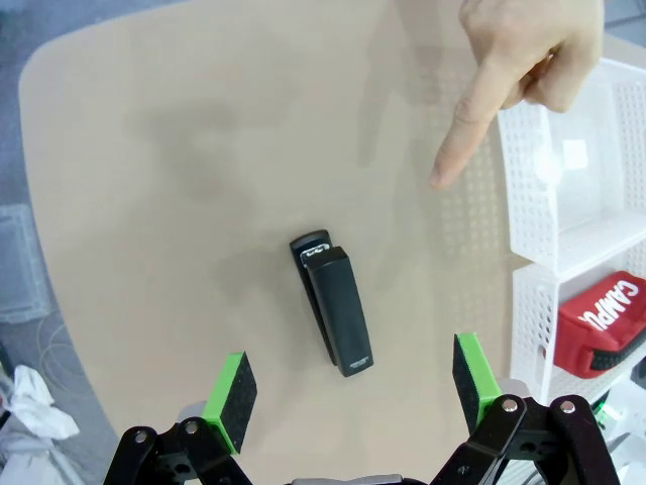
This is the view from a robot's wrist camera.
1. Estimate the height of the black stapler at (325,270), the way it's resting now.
5.8 centimetres
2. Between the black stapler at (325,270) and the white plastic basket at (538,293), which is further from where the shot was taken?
the white plastic basket
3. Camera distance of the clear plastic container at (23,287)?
94.2 centimetres
